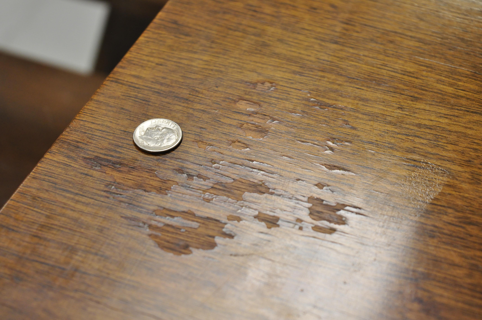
Operator: Give the true size of the coin on table at pixel (157, 135) along its longest axis. Answer in mm.
Robot: 18 millimeters
Operator: What distance is the coin on table at pixel (157, 135) from the camera at, in mm?
Robot: 169 millimeters
